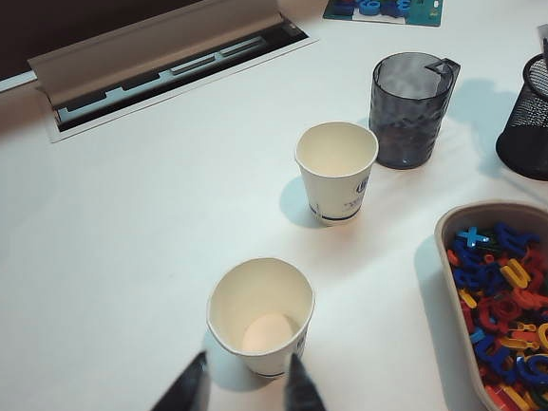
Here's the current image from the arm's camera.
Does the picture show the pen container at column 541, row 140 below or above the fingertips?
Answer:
above
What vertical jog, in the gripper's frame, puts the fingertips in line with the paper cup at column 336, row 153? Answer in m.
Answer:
0.087m down
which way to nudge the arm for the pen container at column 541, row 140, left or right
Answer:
right
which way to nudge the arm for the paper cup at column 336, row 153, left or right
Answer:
right
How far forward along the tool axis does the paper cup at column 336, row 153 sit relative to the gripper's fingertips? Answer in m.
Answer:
0.327m
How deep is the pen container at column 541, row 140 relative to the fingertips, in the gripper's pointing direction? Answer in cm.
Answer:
33.8cm
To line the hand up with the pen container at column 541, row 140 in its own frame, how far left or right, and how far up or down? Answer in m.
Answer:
0.254m right, 0.078m down
